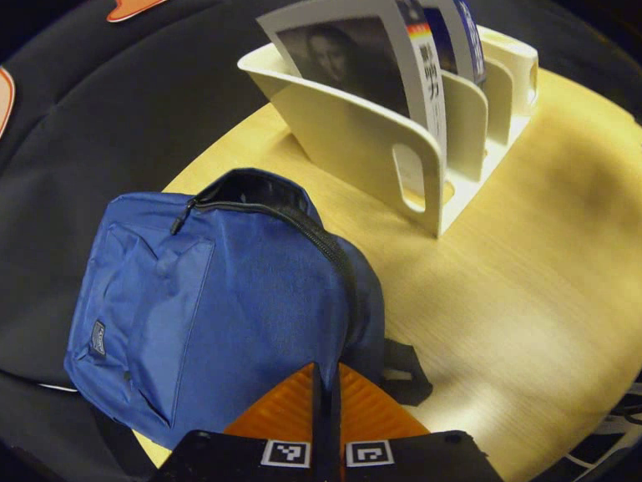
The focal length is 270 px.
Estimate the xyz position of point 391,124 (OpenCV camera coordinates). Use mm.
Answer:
(42, -81, 144)

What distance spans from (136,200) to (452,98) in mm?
351

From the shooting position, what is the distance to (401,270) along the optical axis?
222mm

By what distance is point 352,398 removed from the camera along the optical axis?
0.096 metres

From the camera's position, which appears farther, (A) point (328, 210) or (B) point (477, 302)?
(A) point (328, 210)

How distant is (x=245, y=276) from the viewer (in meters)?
0.188

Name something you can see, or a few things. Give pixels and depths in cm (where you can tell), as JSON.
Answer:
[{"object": "light wooden table", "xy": [534, 289], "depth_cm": 17.0}, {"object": "grey book", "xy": [359, 59], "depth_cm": 15.6}, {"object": "blue schoolbag", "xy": [200, 306], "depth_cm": 19.5}, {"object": "white bookshelf", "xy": [384, 147], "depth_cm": 17.4}, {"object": "blue book", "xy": [461, 38]}]

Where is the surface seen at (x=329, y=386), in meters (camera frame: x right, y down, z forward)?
(0.004, 0.080, 0.112)

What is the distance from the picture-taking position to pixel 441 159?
5.52 inches

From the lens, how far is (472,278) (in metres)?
0.196

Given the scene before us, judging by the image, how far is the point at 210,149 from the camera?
1.402 feet

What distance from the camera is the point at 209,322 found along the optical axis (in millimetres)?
186

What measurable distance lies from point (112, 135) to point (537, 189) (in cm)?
57.3

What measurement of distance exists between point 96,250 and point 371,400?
36.1cm

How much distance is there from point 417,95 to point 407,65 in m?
0.027

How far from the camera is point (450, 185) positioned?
24.4cm

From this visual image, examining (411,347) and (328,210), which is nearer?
(411,347)
